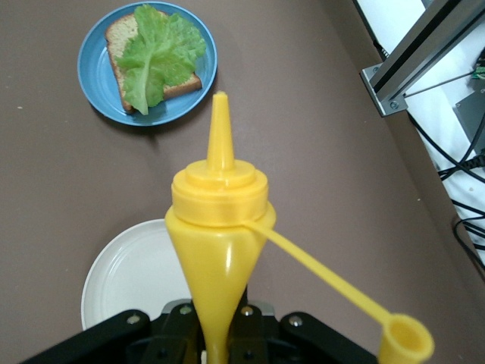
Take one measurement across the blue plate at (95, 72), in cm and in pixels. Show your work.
Real size ≈ 20.1 cm
Edge pixels: (77, 63), (216, 63)
Size in the image = 216 − 77 = 139 px
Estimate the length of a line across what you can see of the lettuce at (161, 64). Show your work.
Real size ≈ 10.0 cm
Edge pixels: (124, 50), (190, 75)
Size in the image = √((190 − 124)² + (75 − 50)²) = 71 px
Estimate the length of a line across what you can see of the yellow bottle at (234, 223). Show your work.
Real size ≈ 4.3 cm
Edge pixels: (173, 242), (274, 212)
Size in the image = √((274 − 173)² + (242 − 212)²) = 105 px
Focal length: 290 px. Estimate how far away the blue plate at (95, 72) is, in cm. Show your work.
Depth = focal length × real size ÷ size in the image = 290 × 20.1 ÷ 139 = 41.9 cm
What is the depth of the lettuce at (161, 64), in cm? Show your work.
Depth = focal length × real size ÷ size in the image = 290 × 10.0 ÷ 71 = 40.8 cm
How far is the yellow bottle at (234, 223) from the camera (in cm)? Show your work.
Depth = focal length × real size ÷ size in the image = 290 × 4.3 ÷ 105 = 11.9 cm
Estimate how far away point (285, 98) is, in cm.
44.0
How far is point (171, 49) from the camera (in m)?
0.400
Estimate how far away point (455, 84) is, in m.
0.452
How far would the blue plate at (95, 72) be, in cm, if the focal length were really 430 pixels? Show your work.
Depth = focal length × real size ÷ size in the image = 430 × 20.1 ÷ 139 = 62.2 cm
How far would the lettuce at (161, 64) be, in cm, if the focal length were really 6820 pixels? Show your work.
Depth = focal length × real size ÷ size in the image = 6820 × 10.0 ÷ 71 = 960.6 cm
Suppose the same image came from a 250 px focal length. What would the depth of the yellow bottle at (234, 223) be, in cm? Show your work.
Depth = focal length × real size ÷ size in the image = 250 × 4.3 ÷ 105 = 10.2 cm
